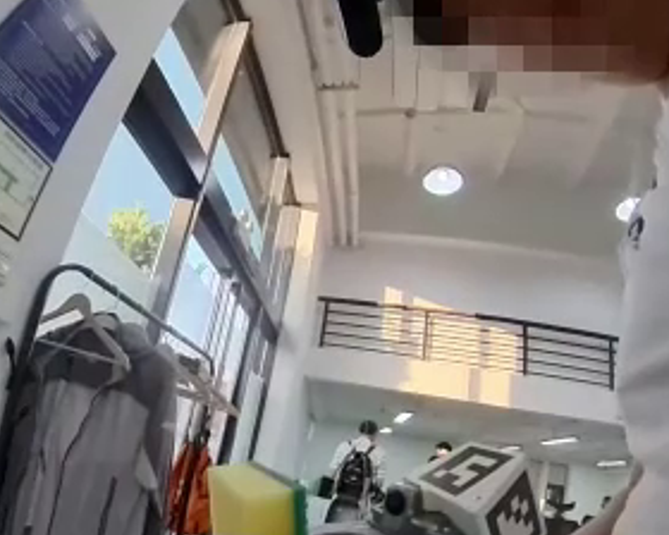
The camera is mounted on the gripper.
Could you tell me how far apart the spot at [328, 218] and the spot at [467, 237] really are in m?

2.21m

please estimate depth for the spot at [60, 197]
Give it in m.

0.73m

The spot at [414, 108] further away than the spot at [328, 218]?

No

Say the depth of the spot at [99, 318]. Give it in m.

0.80m

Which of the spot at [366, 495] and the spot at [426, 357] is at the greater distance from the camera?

The spot at [426, 357]

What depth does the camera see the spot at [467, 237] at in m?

6.14m

